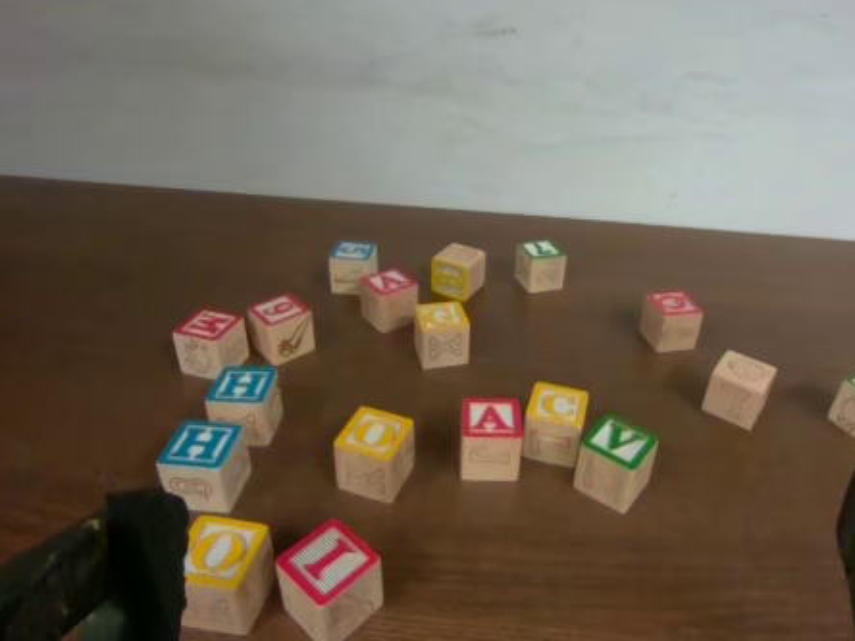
1. I want to know how far the block at pixel column 374, row 441 is from the camera. Answer in centimetres.
approx. 30.0 centimeters
2. To grasp the block at pixel column 374, row 441, what opening width is needed, in centimetres?
approx. 4.1 centimeters
